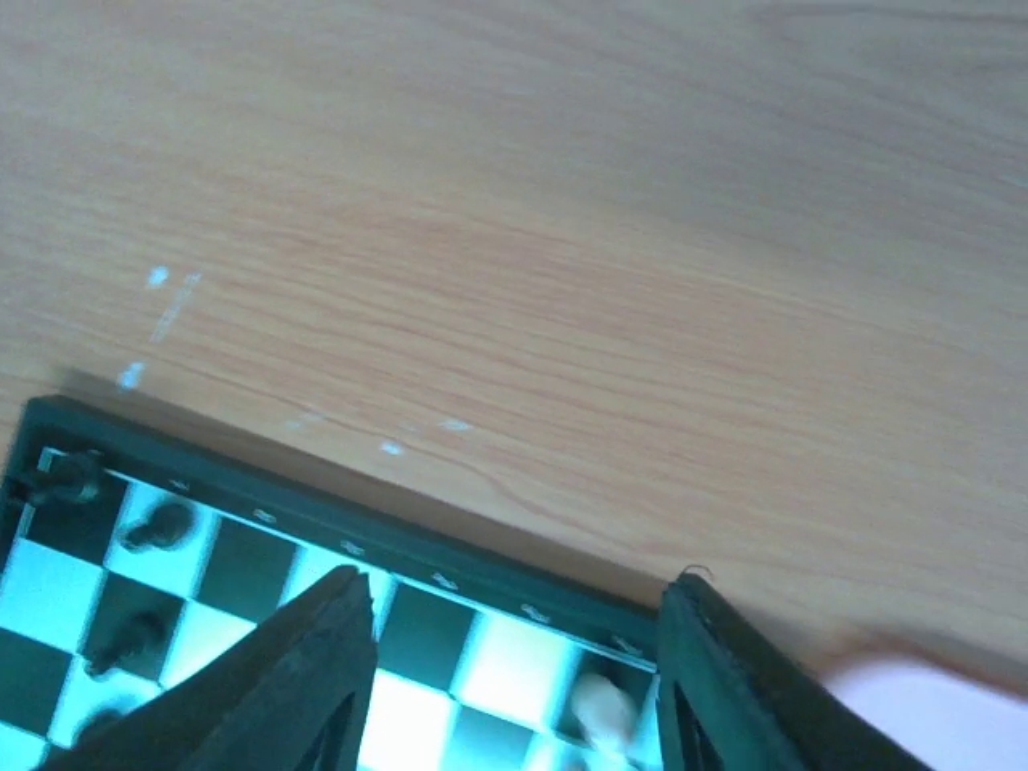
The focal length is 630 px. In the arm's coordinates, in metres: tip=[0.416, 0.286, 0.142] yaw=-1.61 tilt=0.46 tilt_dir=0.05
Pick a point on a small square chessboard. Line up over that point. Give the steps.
Small square chessboard: pixel (487, 638)
Where the gripper would land: (540, 482)
Gap right in the picture ≈ -0.017 m
Gap up in the picture ≈ -0.050 m
Picture right, in the arm's axes = (cos(yaw), sin(yaw)) = (cos(-1.61), sin(-1.61)) = (-0.039, -0.999)
Picture up, in the arm's axes = (-sin(yaw), cos(yaw)) = (0.999, -0.039)
Move = gap right × picture right + gap up × picture up = -0.017 × (-0.039, -0.999) + (-0.050) × (0.999, -0.039) = (-0.049, 0.019) m
Target = tip + move = (0.416, 0.286) + (-0.049, 0.019) = (0.367, 0.305) m
Distance to move = √((-0.049)² + 0.019²) = 0.053 m
Lined up before moving (within 0.02 m)? 0.053 ≥ 0.02, so no
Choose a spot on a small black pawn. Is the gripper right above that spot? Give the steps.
Small black pawn: pixel (169, 522)
Where the gripper would land: (540, 482)
Gap right in the picture ≈ -0.125 m
Gap up in the picture ≈ -0.012 m
Picture right, in the arm's axes = (cos(yaw), sin(yaw)) = (cos(-1.61), sin(-1.61)) = (-0.039, -0.999)
Picture up, in the arm's axes = (-sin(yaw), cos(yaw)) = (0.999, -0.039)
Move = gap right × picture right + gap up × picture up = -0.125 × (-0.039, -0.999) + (-0.012) × (0.999, -0.039) = (-0.007, 0.125) m
Target = tip + move = (0.416, 0.286) + (-0.007, 0.125) = (0.409, 0.411) m
Distance to move = √((-0.007)² + 0.125²) = 0.125 m
Lined up (within 0.02 m)? 0.125 ≥ 0.02, so no
